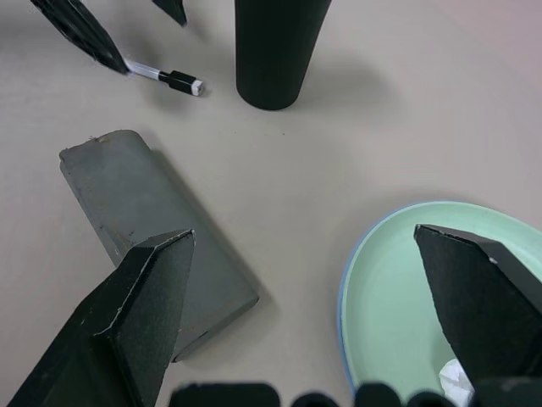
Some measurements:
Q: How much larger is the depth of the spot at pixel (118, 123) than that of the light blue plate at (344, 297)? A rough figure will do. Reply in plain English.
A: Along the depth axis, the spot at pixel (118, 123) lies beyond the light blue plate at (344, 297) by 0.08 m.
Q: Which of the two, the spot at pixel (312, 47) or the spot at pixel (393, 290), is further from the camera? Reply in plain English.
A: Of the spot at pixel (312, 47) and the spot at pixel (393, 290), the one sitting further away is the spot at pixel (312, 47).
Q: Which of the spot at pixel (172, 281) and the spot at pixel (292, 57) is at the greater distance from the camera? Reply in plain English.
A: Comparing how far the spot at pixel (172, 281) and the spot at pixel (292, 57) are from the camera, the farther is the spot at pixel (292, 57).
Q: More than 0.37 m between the camera and the spot at pixel (134, 164)?
A: No.
